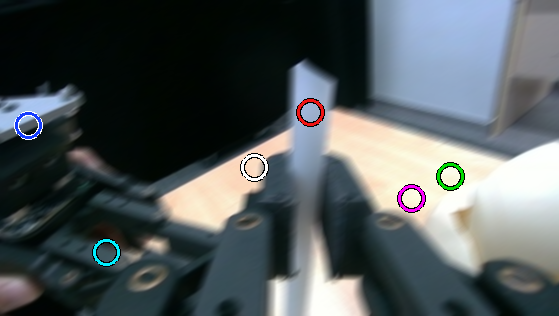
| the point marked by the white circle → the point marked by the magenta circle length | 30.5 centimetres |
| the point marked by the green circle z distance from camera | 45.0 centimetres |
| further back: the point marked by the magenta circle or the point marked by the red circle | the point marked by the magenta circle |
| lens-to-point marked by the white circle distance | 60.0 centimetres |
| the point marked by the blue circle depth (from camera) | 14.4 centimetres |
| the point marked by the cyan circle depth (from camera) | 14.6 centimetres |
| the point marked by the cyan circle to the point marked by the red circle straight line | 13.2 centimetres |
